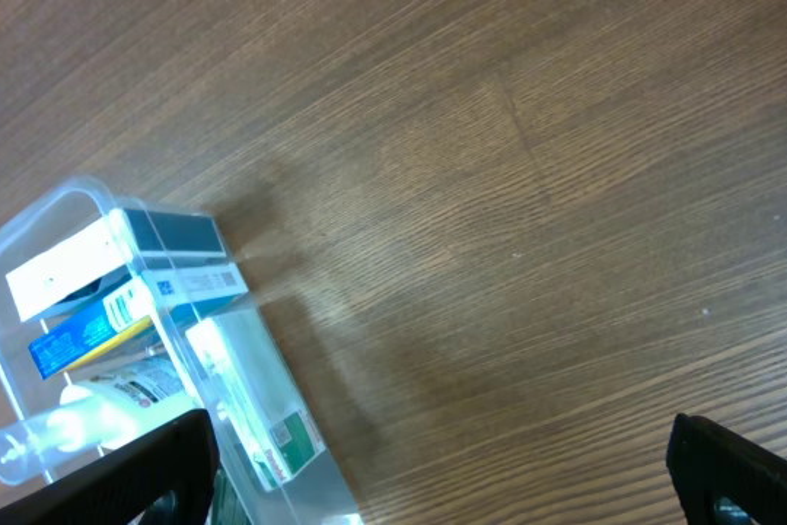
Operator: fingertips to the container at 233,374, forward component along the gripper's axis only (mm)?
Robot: 175
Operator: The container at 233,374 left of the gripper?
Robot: yes
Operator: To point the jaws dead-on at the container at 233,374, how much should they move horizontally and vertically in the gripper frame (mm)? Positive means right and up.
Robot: -145, -123
